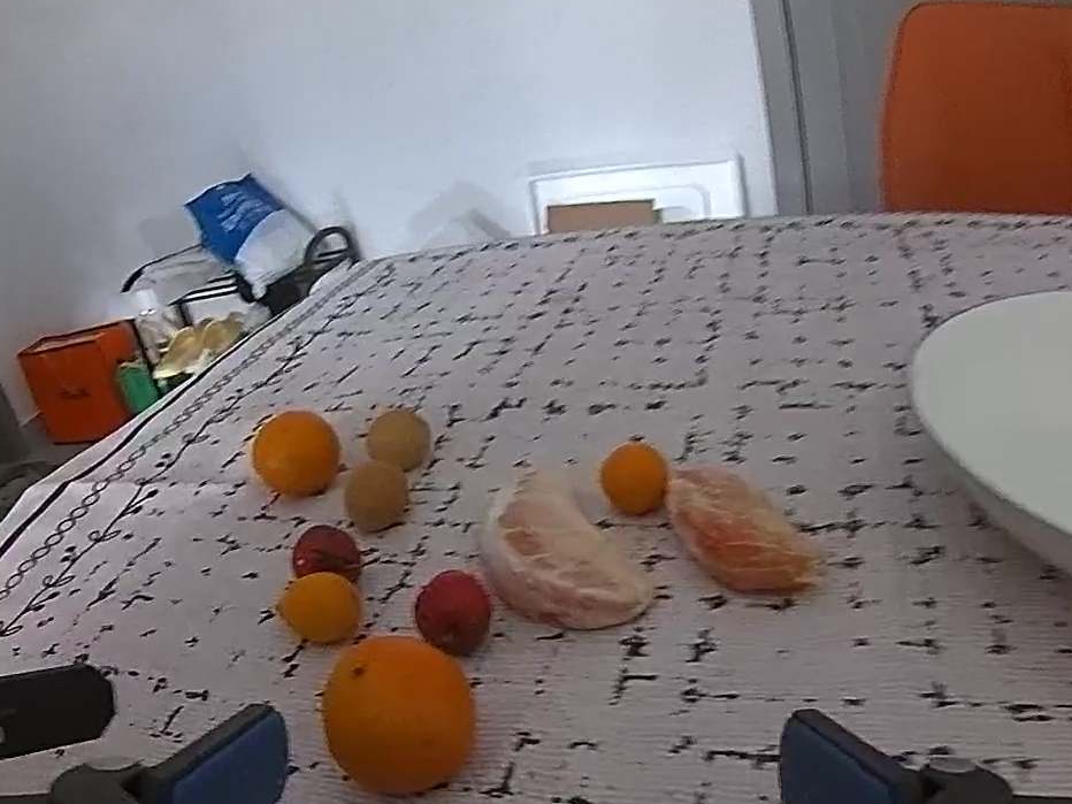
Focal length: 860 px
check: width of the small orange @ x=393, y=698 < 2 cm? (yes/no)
no

